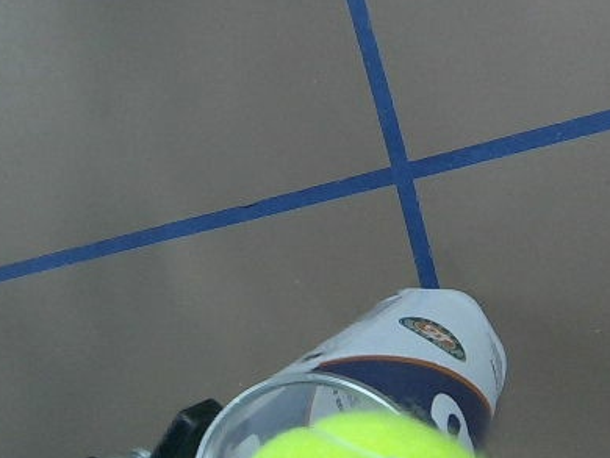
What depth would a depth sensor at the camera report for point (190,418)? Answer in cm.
23.6
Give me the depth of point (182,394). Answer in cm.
45.7
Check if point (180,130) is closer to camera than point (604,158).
Nope
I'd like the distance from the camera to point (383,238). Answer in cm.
40.8
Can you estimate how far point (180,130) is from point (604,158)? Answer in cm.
24.4
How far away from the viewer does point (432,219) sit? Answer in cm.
39.8
